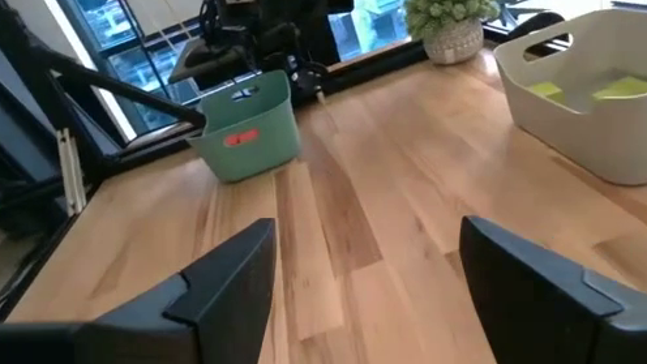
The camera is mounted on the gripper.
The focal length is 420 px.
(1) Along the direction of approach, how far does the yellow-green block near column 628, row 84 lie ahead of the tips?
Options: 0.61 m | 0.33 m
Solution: 0.33 m
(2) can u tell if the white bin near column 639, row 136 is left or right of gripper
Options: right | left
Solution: right
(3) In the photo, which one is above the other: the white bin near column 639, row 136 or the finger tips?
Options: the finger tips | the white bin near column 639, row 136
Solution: the white bin near column 639, row 136
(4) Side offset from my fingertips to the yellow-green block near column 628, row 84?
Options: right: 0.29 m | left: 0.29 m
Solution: right: 0.29 m
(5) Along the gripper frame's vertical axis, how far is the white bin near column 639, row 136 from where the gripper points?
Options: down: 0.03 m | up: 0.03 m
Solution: down: 0.03 m
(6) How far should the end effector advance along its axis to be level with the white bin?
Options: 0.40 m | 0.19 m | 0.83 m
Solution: 0.19 m
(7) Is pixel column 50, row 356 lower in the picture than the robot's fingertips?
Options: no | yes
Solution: yes
